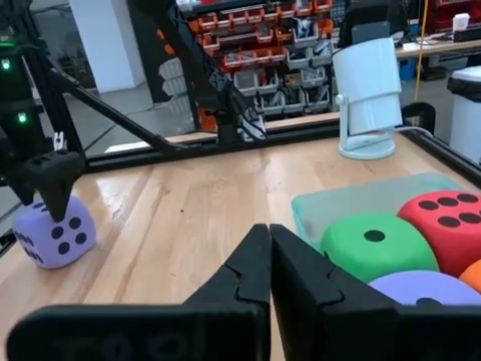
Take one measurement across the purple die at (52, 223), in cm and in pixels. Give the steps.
Real size ≈ 9.0 cm
Edge pixels: (42, 203), (71, 262)
Size in pixels = sqrt((71 - 42)^2 + (262 - 203)^2) = 66 px
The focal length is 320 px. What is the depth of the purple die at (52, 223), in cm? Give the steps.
Depth = focal length * real size / size in pixels = 320 * 9.0 / 66 = 43.6 cm
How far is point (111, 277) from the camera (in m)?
0.417
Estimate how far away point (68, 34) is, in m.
4.803
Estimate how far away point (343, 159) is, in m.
0.611
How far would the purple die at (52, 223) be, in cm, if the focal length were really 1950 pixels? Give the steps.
Depth = focal length * real size / size in pixels = 1950 * 9.0 / 66 = 265.9 cm
